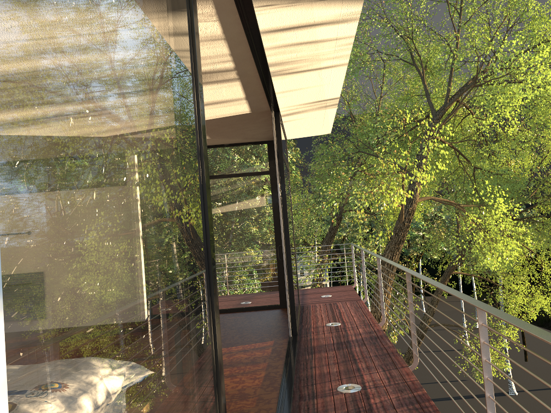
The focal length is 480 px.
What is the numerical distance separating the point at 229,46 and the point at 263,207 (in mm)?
4016

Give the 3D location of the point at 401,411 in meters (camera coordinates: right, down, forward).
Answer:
(0.78, 1.27, 2.95)

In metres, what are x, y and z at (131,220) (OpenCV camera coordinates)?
(-0.18, 0.02, 0.63)

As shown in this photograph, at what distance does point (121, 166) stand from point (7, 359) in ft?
0.96

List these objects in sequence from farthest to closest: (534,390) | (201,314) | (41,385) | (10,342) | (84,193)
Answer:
(534,390) > (201,314) > (84,193) > (41,385) > (10,342)

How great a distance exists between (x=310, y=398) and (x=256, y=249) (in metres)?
3.91

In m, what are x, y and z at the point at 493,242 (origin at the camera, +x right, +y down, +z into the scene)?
(5.02, 0.84, 10.79)

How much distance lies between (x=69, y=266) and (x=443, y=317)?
64313 mm

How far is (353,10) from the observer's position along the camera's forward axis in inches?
126

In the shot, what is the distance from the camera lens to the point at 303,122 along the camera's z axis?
640 centimetres

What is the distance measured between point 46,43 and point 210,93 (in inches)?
155

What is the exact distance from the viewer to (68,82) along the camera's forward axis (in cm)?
49

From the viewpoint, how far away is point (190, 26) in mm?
1073

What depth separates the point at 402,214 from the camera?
999cm

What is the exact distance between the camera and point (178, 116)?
0.91 m

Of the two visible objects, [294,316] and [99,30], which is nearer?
[99,30]

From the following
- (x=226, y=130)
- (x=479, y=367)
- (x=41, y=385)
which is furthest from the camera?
(x=479, y=367)

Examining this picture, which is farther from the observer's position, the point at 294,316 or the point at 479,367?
the point at 479,367

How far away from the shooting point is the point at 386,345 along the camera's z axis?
450 cm

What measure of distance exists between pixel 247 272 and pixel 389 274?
3807mm

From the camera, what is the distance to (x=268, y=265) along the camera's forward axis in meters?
7.13

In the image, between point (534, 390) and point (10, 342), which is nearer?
point (10, 342)

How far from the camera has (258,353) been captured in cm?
470
